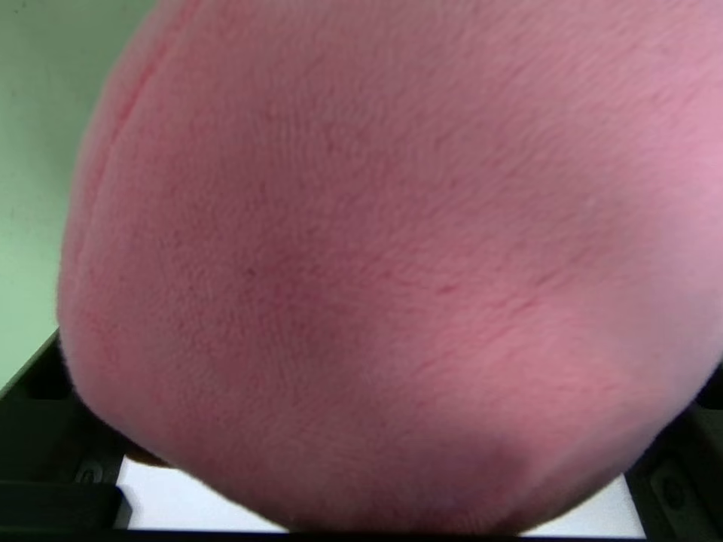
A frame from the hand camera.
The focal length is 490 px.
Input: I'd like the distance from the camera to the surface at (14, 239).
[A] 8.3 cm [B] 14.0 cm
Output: [B]
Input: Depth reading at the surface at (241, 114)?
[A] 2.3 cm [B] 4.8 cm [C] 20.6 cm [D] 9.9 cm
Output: [B]
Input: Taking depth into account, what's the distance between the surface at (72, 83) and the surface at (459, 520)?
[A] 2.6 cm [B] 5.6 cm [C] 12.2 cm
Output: [C]
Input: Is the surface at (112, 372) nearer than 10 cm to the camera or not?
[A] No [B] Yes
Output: [B]
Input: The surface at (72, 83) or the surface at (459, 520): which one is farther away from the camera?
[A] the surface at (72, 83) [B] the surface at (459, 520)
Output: [A]
